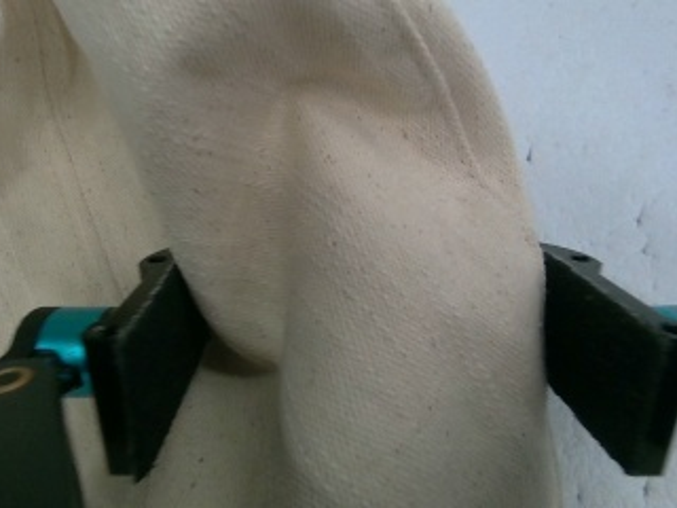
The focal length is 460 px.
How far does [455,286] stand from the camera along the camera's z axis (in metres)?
0.072

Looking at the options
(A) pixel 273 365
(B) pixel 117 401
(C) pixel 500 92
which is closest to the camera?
(B) pixel 117 401

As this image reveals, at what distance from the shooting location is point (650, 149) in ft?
0.371

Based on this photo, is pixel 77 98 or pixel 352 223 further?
pixel 77 98

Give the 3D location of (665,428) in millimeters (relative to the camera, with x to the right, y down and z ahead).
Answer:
(44, 24, 65)

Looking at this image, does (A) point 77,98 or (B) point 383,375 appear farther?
(A) point 77,98

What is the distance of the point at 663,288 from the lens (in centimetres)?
10.6

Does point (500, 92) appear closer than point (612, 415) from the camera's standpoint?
No

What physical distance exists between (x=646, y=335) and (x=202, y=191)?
70mm

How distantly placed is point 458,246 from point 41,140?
0.305ft

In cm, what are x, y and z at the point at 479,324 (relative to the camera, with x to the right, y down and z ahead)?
(2.2, 1.1, 7.2)

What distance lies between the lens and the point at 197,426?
0.092 meters

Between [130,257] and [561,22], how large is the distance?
121 mm

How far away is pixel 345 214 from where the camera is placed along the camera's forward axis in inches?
2.82

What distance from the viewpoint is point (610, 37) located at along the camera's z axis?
12.0cm

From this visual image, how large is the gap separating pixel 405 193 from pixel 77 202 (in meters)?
0.070

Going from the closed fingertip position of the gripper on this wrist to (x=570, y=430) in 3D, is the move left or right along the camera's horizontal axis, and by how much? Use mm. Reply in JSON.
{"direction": "right", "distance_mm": 40}

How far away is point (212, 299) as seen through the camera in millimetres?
82

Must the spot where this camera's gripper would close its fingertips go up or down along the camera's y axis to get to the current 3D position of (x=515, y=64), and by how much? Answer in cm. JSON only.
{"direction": "up", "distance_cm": 5.4}

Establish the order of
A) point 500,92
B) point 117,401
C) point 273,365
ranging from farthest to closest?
point 500,92, point 273,365, point 117,401

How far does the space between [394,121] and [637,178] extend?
6.9cm

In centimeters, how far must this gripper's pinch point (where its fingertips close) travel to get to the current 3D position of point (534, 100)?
6.4

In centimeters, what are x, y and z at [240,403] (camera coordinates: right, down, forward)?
(-1.9, 2.9, 8.8)

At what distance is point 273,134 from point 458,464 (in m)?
0.060

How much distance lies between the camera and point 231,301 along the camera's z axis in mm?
82

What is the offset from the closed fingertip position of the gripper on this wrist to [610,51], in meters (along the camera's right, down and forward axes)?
(0.066, -0.057, 0.006)

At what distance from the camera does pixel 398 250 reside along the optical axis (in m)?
0.071
